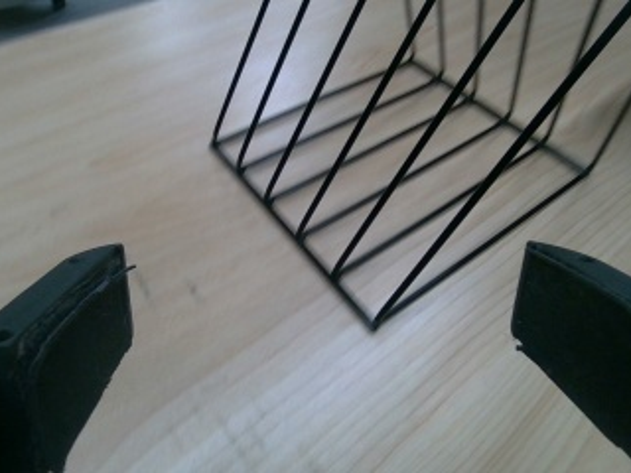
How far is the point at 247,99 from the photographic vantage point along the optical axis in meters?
0.311

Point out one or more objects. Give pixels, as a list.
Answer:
- black wire rack (409, 188)

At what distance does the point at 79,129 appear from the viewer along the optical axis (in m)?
0.276

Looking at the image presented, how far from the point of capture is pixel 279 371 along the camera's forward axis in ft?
0.636

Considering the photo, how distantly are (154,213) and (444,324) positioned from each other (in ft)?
0.550

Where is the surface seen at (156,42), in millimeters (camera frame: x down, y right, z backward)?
(-165, -135, -349)

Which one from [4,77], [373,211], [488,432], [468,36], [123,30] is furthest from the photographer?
[468,36]

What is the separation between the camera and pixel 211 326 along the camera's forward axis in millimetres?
203

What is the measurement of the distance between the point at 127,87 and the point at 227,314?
205 mm

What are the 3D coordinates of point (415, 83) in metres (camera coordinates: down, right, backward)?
(-0.119, 0.076, -0.340)

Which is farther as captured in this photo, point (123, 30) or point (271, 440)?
point (123, 30)

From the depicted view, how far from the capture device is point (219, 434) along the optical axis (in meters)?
0.175

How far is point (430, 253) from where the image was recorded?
20.8 centimetres

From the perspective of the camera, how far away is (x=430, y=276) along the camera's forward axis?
9.20 inches

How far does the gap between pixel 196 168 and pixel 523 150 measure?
219mm

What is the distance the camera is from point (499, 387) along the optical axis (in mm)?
201

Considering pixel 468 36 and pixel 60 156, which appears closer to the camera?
pixel 60 156

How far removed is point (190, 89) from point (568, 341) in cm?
29.9
